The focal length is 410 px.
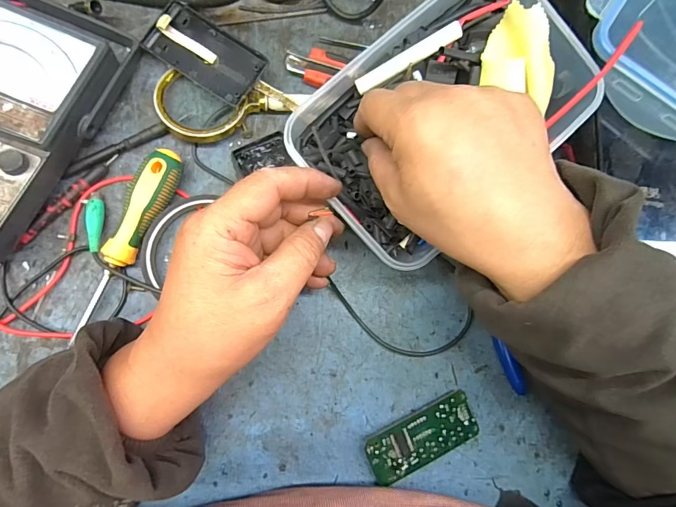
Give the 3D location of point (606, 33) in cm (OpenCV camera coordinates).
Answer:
(18.3, -15.1, 27.3)

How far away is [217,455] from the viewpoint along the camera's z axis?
295mm

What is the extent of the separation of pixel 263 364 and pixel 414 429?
0.120 metres

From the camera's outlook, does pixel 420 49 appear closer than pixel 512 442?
Yes

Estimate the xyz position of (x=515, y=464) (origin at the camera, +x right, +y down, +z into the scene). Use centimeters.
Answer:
(13.5, 16.0, 33.0)

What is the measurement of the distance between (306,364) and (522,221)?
186 mm

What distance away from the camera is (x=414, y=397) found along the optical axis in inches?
12.68

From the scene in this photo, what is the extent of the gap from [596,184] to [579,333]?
8.0 cm

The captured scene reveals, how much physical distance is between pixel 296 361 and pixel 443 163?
0.609 ft

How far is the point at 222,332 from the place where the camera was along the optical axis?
0.207m

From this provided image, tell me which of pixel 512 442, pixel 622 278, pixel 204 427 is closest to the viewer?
pixel 622 278

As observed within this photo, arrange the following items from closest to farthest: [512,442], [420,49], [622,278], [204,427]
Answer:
1. [622,278]
2. [420,49]
3. [204,427]
4. [512,442]

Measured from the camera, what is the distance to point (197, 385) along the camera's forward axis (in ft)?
0.716

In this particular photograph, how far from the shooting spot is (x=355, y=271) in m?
0.325

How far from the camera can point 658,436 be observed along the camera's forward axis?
242mm

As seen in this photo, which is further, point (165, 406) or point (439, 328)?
point (439, 328)

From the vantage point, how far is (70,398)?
199 millimetres

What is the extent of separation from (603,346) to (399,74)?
0.658 ft

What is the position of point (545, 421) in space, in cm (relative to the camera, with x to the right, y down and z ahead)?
(16.2, 13.0, 33.6)

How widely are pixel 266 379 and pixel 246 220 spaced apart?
0.476ft

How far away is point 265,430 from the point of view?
0.301 meters

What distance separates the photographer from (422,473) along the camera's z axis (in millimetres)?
317
